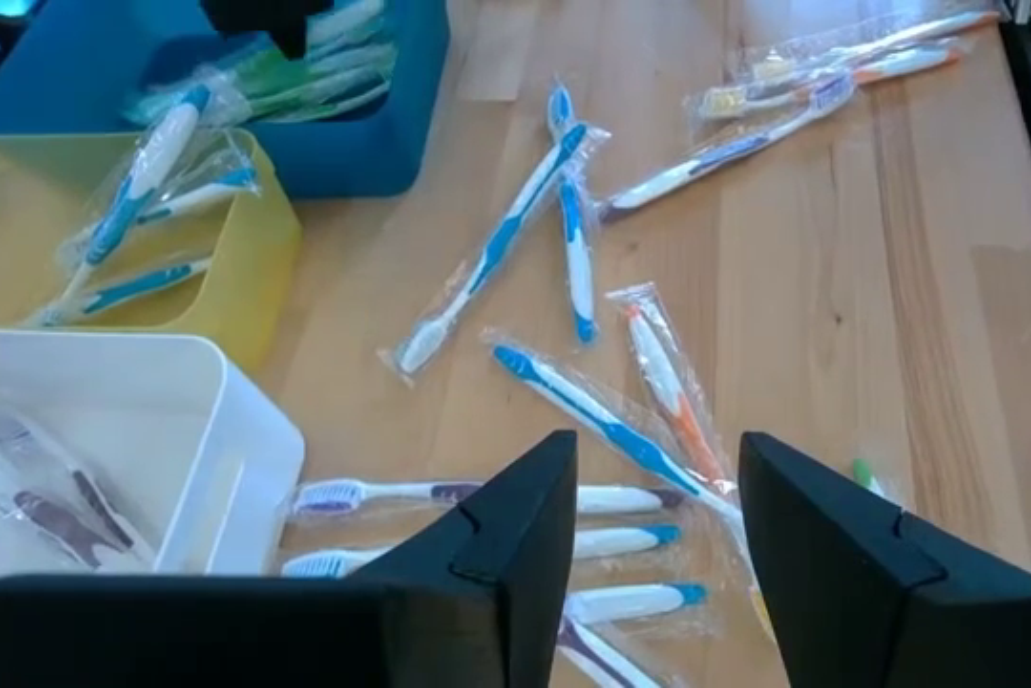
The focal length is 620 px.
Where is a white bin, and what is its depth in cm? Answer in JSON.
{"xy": [167, 385], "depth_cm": 29.4}
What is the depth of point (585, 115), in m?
0.41
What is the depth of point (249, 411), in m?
0.27
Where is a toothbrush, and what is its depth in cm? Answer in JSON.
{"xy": [422, 344], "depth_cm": 33.4}
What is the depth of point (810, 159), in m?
0.38
